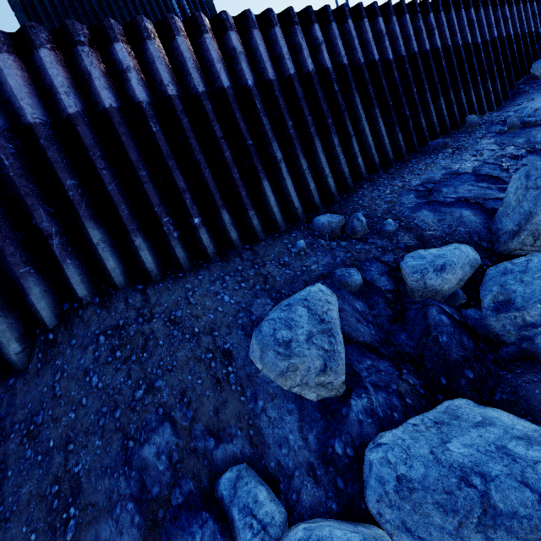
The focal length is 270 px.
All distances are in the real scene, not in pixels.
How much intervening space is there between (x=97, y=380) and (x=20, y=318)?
1.57m

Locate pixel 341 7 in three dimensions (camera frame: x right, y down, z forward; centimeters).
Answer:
(158, -583, 598)

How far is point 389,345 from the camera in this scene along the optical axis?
135 inches

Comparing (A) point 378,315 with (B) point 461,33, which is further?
(B) point 461,33

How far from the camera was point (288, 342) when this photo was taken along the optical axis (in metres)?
2.57

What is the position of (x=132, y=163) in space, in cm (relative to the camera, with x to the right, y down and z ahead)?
(-218, -168, 426)

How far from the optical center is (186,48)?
4.58 meters

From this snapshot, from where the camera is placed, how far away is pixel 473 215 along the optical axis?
4.20 m

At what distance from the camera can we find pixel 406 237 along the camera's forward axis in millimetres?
4488

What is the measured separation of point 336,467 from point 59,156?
5195 mm

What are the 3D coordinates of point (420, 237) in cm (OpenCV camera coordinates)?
(244, -54, 439)

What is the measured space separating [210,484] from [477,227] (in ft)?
15.8

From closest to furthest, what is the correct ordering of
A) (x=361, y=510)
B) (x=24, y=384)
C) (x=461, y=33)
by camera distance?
(x=361, y=510) → (x=24, y=384) → (x=461, y=33)

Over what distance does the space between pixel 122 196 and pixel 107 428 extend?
126 inches

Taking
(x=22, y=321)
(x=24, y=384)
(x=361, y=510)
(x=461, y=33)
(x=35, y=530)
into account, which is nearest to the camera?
(x=361, y=510)

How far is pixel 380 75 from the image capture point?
6.43m

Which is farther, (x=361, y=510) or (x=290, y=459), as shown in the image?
(x=290, y=459)

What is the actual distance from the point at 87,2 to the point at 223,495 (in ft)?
42.4

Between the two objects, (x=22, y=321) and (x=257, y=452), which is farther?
(x=22, y=321)

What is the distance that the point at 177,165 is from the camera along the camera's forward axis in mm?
4547

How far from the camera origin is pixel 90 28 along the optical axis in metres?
4.13

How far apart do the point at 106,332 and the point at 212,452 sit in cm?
218

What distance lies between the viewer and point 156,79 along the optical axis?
4.45m
